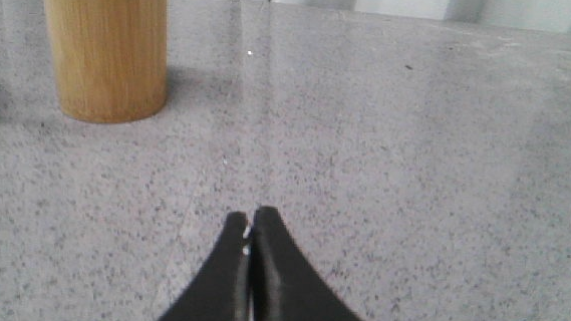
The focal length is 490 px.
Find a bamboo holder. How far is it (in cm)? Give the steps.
Pixel: (102, 19)
Opposite edges: (46, 21), (166, 19)
Size in the image = sqrt((166 - 46)^2 + (21 - 19)^2) = 120 px
Physical size: about 7.8 cm
Depth = focal length * physical size / size in the image = 490 * 7.8 / 120 = 31.9 cm
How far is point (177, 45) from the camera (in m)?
0.501
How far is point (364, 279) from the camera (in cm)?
24.2
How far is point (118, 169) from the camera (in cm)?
30.5
